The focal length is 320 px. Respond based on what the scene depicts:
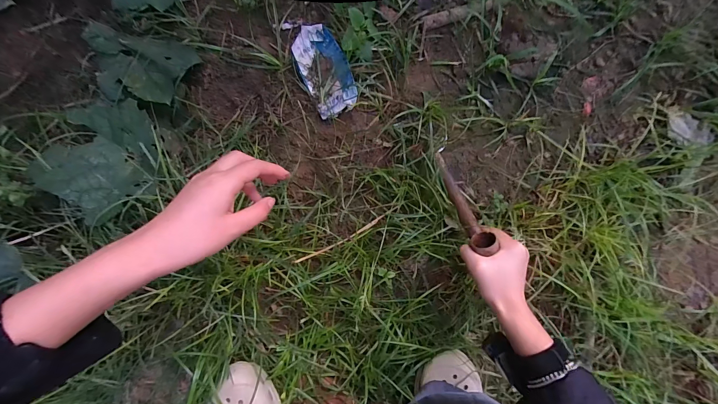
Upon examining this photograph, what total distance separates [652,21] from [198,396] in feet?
2.961

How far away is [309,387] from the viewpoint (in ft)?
1.580

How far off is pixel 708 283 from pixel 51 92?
3.915ft

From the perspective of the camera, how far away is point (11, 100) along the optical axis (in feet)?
1.912

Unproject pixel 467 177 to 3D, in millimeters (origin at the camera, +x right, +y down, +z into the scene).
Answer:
(180, -41, 532)

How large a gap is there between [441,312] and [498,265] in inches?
6.14

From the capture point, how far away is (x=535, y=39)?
542 millimetres

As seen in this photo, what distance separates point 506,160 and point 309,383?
0.471 m

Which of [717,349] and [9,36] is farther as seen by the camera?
[9,36]

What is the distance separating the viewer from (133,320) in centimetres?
47.7

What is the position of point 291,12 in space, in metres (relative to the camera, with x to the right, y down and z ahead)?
(-0.119, -0.335, 0.567)

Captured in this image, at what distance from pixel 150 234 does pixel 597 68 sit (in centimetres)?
67.8

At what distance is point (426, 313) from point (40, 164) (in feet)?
1.908

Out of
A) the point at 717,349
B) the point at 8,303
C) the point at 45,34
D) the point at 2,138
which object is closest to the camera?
the point at 8,303

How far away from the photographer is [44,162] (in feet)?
1.421

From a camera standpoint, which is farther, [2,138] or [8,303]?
[2,138]

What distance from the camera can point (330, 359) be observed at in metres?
0.497

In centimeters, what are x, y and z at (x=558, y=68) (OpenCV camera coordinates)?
(33.8, -22.5, 54.3)

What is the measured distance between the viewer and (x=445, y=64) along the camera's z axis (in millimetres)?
554

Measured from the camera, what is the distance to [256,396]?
1.497ft

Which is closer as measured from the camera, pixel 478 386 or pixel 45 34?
pixel 478 386

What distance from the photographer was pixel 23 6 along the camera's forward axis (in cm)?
58.8

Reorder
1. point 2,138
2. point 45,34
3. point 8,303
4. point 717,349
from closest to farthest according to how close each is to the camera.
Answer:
point 8,303
point 2,138
point 717,349
point 45,34
